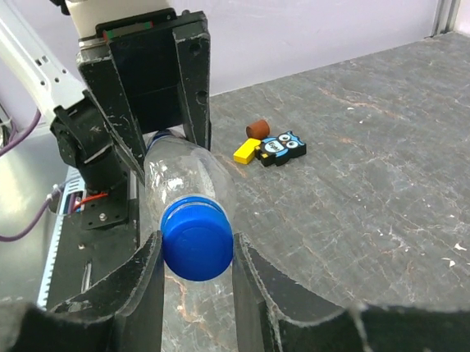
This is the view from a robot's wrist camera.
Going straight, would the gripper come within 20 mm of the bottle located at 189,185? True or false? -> True.
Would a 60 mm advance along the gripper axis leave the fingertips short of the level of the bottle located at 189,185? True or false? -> False.
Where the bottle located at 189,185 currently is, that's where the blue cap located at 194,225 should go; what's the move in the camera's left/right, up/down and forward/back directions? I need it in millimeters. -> Left: 3 mm, up: 17 mm, forward: 40 mm.
